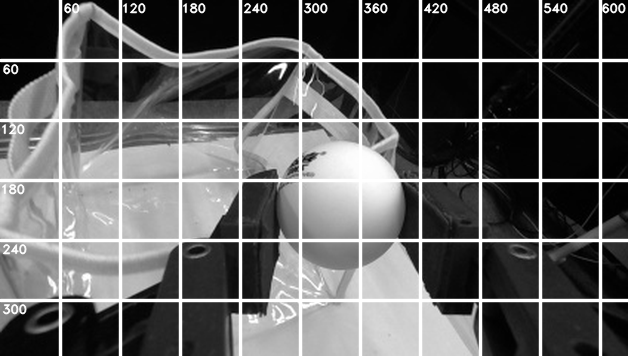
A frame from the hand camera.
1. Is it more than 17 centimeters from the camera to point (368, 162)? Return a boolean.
false
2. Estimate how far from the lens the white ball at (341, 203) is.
roughly 8.6 centimeters
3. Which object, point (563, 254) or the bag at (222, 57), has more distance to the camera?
point (563, 254)
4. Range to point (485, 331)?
roughly 6.7 centimeters
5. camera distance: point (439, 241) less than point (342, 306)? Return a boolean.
true
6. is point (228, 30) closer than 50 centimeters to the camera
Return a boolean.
false
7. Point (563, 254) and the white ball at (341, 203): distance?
roughly 168.3 centimeters
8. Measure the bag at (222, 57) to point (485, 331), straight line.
roughly 26.7 centimeters
